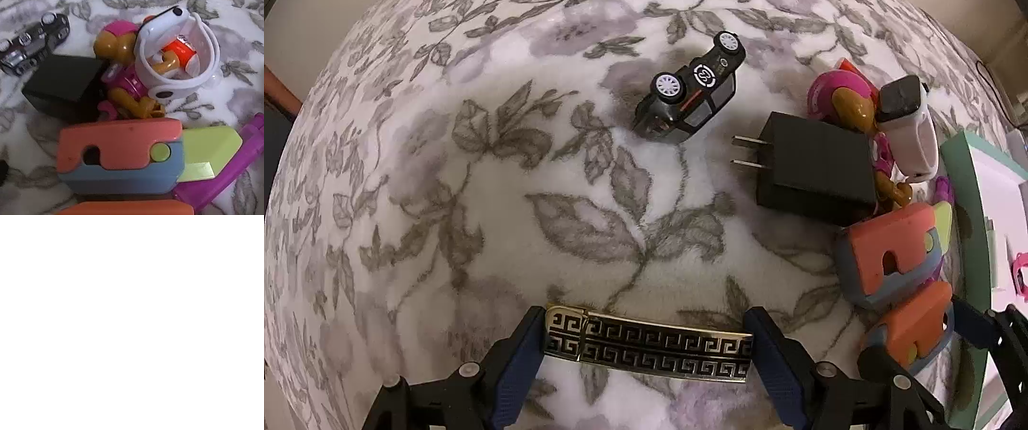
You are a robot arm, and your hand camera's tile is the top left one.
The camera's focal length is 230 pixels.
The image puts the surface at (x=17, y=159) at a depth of 5.7 in.
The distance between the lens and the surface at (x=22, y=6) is 9.8 in.
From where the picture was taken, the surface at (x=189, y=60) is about 6.2 in away.
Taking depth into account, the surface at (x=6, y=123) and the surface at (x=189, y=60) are 5.7 in apart.
